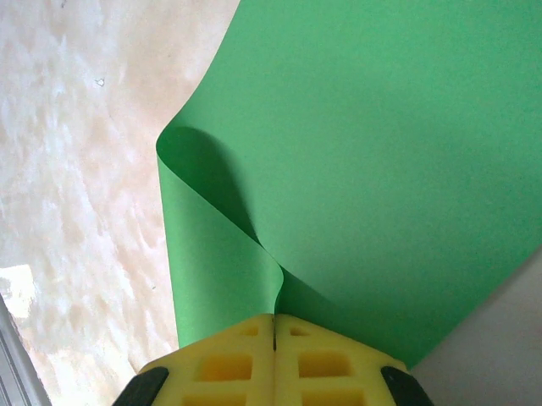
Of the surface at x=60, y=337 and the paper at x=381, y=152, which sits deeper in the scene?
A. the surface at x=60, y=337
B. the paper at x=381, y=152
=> A.
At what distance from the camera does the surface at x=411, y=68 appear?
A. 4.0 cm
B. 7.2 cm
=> B.
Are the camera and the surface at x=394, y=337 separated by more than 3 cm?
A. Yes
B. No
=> A.
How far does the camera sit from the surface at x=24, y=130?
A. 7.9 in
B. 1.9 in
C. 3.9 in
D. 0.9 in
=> A.
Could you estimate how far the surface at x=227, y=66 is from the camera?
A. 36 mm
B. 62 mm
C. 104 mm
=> C.
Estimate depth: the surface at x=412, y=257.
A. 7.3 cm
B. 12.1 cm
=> A.
